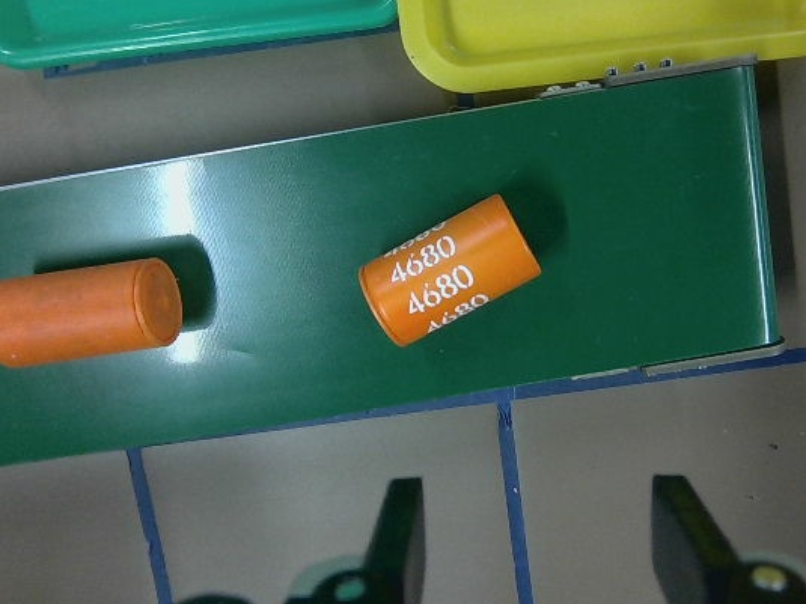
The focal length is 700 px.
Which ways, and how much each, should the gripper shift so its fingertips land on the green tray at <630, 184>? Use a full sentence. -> For the jaws to reach the green tray at <630, 184>, they need to travel 64 mm right, 76 mm up and 219 mm forward.
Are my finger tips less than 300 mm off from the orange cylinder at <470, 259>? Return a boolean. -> True
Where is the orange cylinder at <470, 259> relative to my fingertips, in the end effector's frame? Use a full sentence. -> Move the gripper 19 mm left, 39 mm up and 184 mm forward.
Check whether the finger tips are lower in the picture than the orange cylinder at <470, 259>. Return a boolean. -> True.
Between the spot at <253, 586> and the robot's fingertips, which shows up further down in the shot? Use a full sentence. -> In the shot, the spot at <253, 586> appears further down.
